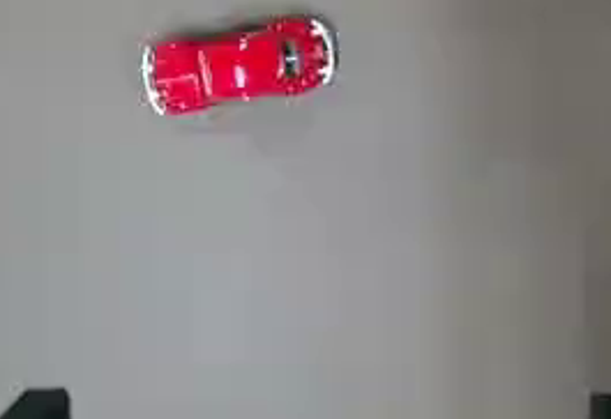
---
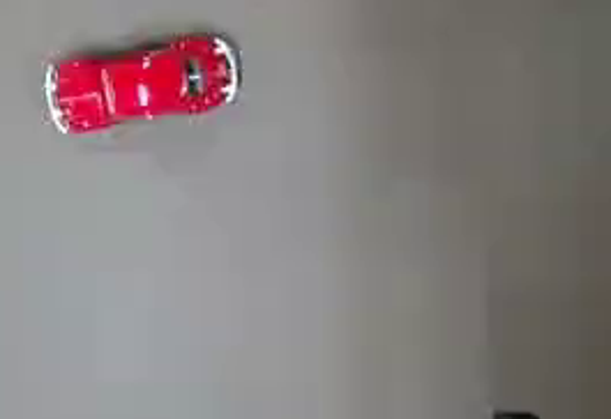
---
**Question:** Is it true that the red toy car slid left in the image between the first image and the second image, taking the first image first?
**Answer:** yes

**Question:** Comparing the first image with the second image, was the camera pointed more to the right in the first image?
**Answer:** no

